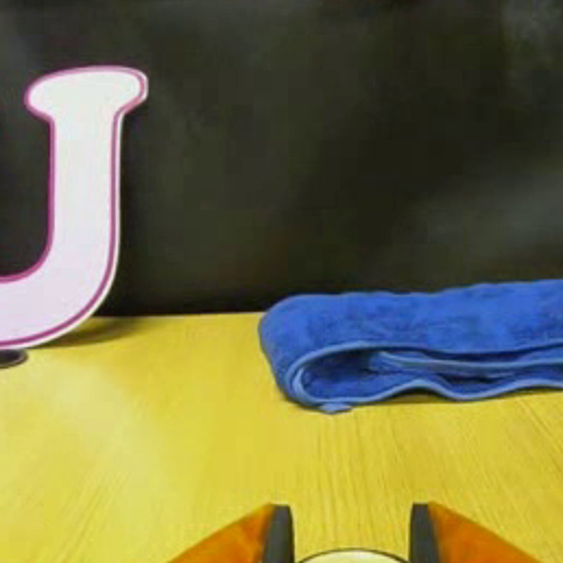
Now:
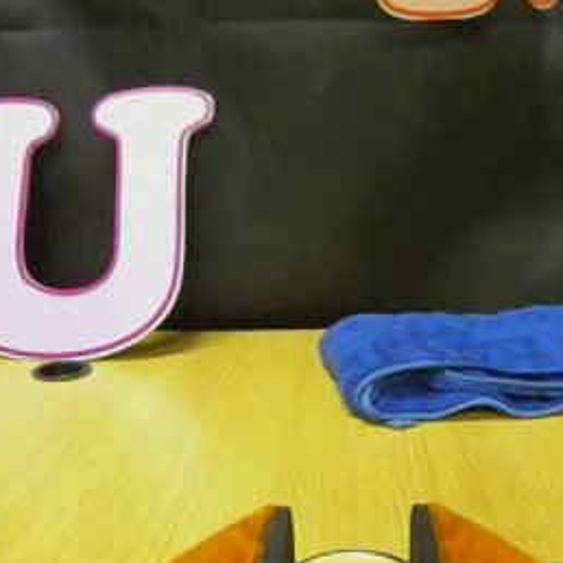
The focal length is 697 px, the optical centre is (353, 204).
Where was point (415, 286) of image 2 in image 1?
[359, 266]
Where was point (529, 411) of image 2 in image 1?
[467, 393]
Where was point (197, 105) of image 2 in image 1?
[131, 85]
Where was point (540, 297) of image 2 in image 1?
[488, 276]
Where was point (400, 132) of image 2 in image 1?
[338, 108]
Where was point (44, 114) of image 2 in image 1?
out of view
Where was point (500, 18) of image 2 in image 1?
out of view
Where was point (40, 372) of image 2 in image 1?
out of view
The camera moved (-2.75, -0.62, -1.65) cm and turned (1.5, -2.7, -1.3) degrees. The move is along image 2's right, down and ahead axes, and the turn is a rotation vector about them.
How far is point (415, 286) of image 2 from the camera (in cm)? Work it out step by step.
Same point in image 1: (359, 266)
Lens distortion: too large to triangulate
Depth by eye ≈ 70.3 cm
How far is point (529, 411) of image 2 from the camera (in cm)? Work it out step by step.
Same point in image 1: (467, 393)
Lens distortion: too large to triangulate
Depth by eye ≈ 45.5 cm
